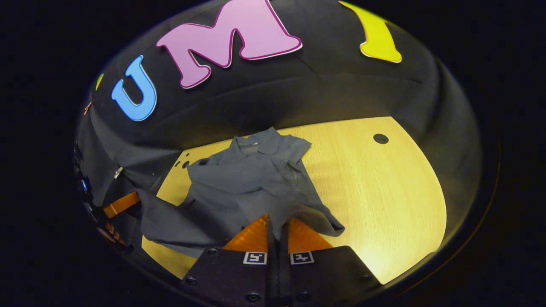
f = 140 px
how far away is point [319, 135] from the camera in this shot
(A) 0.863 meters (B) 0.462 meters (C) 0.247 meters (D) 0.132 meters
B
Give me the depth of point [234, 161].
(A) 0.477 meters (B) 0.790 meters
A
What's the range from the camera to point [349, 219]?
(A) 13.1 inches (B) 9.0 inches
B
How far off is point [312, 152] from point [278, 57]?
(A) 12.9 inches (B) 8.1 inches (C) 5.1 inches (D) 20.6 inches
A
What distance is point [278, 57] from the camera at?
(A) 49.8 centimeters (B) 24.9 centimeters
B
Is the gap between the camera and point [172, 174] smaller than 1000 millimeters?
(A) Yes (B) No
A
